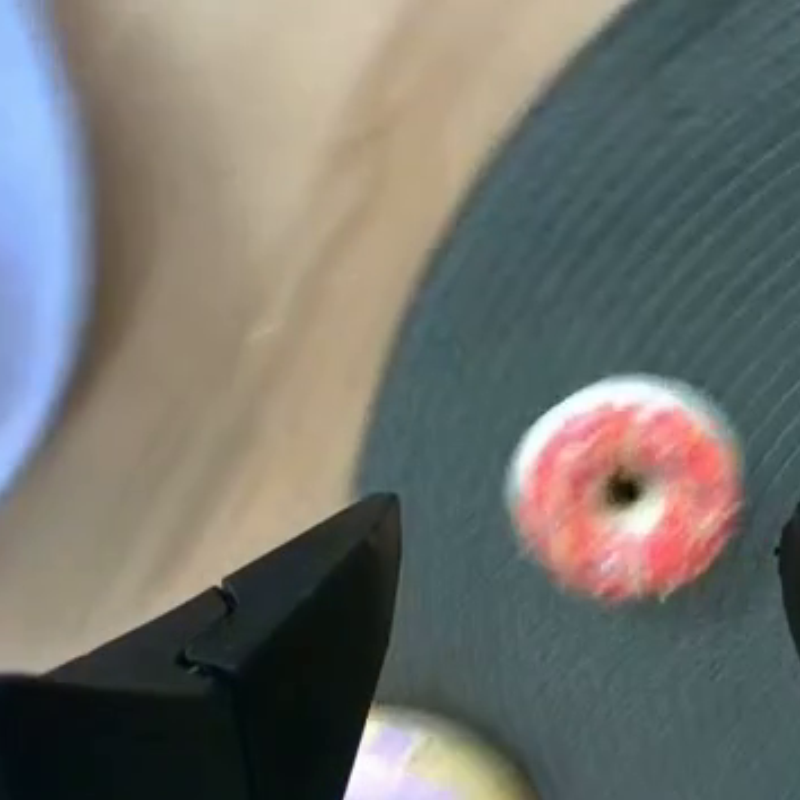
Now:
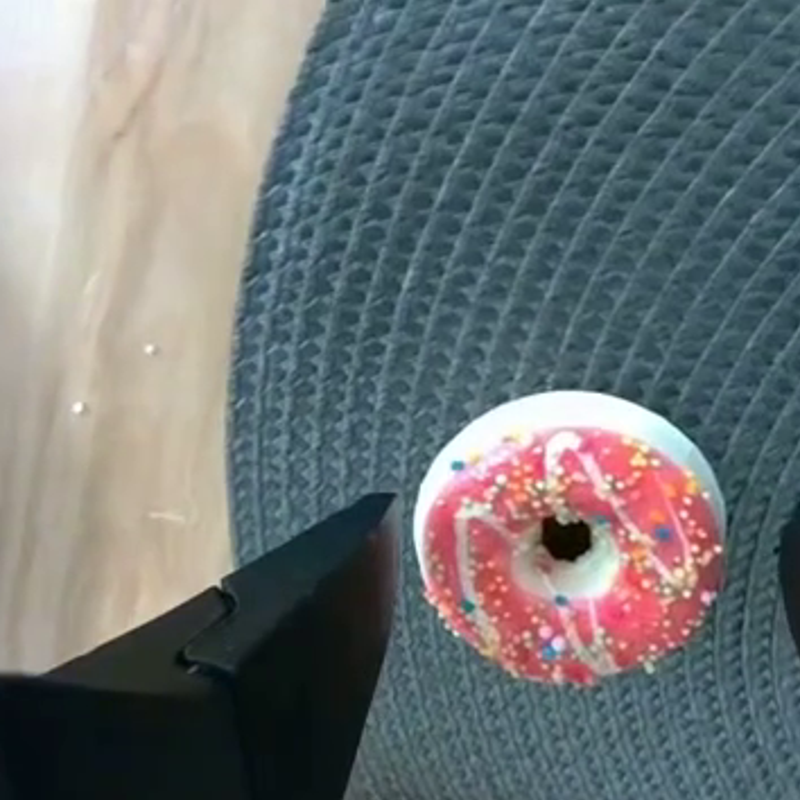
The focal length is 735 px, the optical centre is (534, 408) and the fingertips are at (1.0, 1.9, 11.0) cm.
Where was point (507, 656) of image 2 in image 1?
[568, 568]
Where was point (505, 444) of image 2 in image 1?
[599, 409]
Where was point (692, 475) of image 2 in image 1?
[727, 452]
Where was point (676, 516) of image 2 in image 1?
[711, 480]
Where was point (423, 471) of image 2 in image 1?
[532, 422]
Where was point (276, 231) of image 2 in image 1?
[455, 244]
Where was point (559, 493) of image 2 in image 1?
[629, 452]
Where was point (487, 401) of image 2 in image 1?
[585, 379]
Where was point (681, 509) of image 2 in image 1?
[715, 476]
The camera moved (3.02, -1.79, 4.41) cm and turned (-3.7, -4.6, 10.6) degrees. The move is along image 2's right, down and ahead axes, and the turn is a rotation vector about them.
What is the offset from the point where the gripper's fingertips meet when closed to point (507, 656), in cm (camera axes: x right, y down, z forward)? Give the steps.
In image 1: (568, 568)
Lens distortion: small
Corrected for the turn = (568, 568) rotated by (3.7, 4.6, -10.6) degrees = (651, 506)
Shift in y = 506 - 656 = -150 px
Pixels from centre = 506 - 408 = 98 px
Depth = (focal length * move down - pixels from centre * move ahead) / shift = (735 * (-1.79) - 98 * 4.41) / (-150) = (-1315.65 - 432.18) / (-150) = -1747.83 / (-150) = 11.7 cm
Right of the camera = (x - centre x) * depth / focal length = (507 - 534) * 11.7 / 735 = -0.4 cm
Down from the camera = (y - centre y) * depth / focal length = (656 - 408) * 11.7 / 735 = 3.9 cm
From the fingertips = (right, down, depth) - fingertips = (-0.4, 3.9, 11.7) - (1.0, 1.9, 11.0) = (-1.4, 2.0, 0.7) cm
Between the fingers? no
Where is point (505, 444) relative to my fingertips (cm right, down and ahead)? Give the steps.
In image 1: (599, 409)
Lens distortion: small
Corrected for the turn = (599, 409) rotated by (3.7, 4.6, -10.6) degrees = (654, 344)
Shift in x = 654 - 505 = 149 px
Pixels from centre = 654 - 534 = 120 px
Depth = (focal length * move right - pixels from centre * move ahead) / shift = (735 * 3.02 - 120 * 4.41) / 149 = (2219.7 - 529.2) / 149 = 1690.5 / 149 = 11.3 cm
Right of the camera = (x - centre x) * depth / focal length = (505 - 534) * 11.3 / 735 = -0.4 cm
Down from the camera = (y - centre y) * depth / focal length = (444 - 408) * 11.3 / 735 = 0.6 cm
From the fingertips = (right, down, depth) - fingertips = (-0.4, 0.6, 11.3) - (1.0, 1.9, 11.0) = (-1.4, -1.3, 0.3) cm
Between the fingers? maybe
